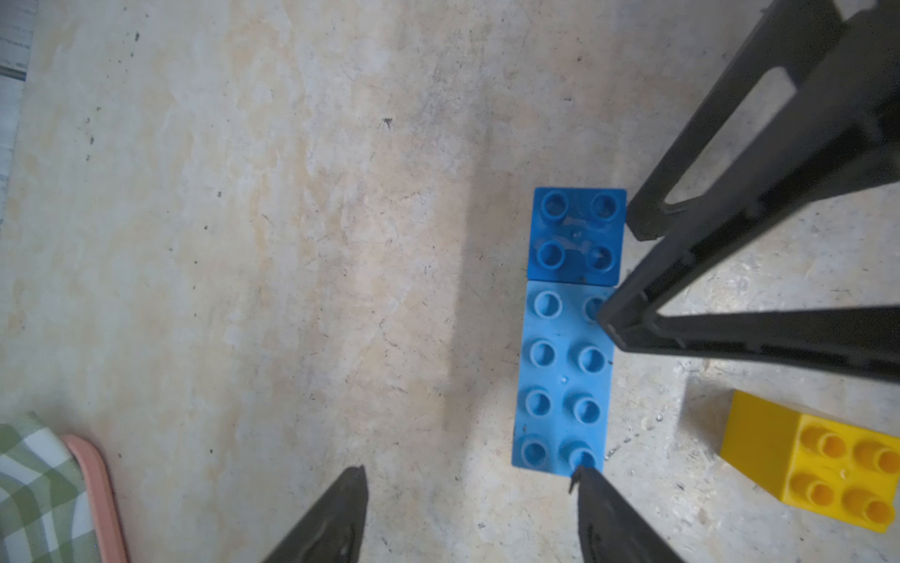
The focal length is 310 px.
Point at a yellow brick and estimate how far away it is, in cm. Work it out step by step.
Pixel: (826, 466)
Edge pixels: (798, 507), (826, 415)
Size in pixels = √((826 − 798)² + (507 − 415)²) = 96 px
Physical size ≈ 3.2 cm
Depth = focal length × physical size / size in pixels = 310 × 3.2 / 96 = 10.3 cm
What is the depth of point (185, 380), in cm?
20.5
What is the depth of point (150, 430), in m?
0.21
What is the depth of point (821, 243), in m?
0.14
